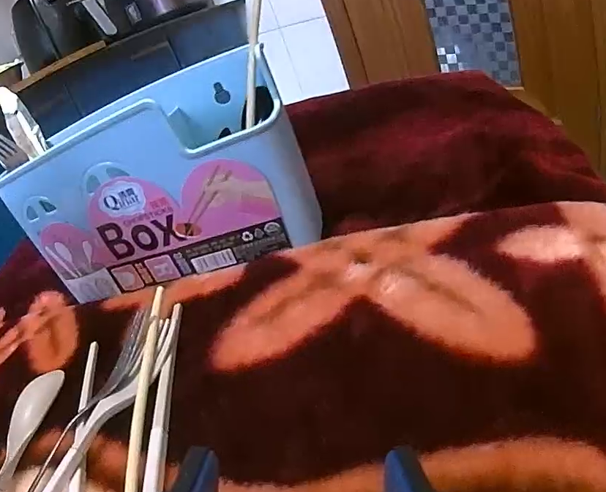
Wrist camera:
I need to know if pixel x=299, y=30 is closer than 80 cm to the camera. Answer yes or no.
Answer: No.
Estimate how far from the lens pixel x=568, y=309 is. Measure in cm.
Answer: 15.4 cm.
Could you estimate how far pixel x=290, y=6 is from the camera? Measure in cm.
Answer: 133.6 cm.
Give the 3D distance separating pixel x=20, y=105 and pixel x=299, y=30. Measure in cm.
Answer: 127.8 cm.
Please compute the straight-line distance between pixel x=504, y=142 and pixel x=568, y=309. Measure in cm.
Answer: 16.0 cm.
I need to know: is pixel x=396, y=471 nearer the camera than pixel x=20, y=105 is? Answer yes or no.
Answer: Yes.
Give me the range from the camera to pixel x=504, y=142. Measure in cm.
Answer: 27.8 cm.
